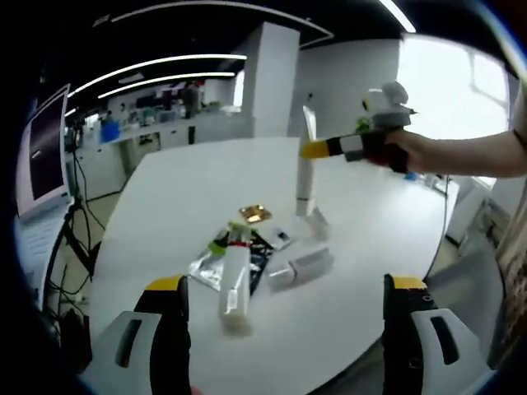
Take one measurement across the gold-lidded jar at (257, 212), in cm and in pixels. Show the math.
True span ≈ 6.4 cm
Edge pixels: (243, 217), (268, 210)
Span in the image = √((268 − 243)² + (217 − 210)²) = 26 px
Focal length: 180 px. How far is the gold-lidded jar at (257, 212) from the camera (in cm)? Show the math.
Distance from the camera = focal length × true span ÷ span in the image = 180 × 6.4 ÷ 26 = 44.3 cm
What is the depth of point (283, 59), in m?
2.10
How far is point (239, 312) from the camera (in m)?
0.18
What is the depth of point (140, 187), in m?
0.47
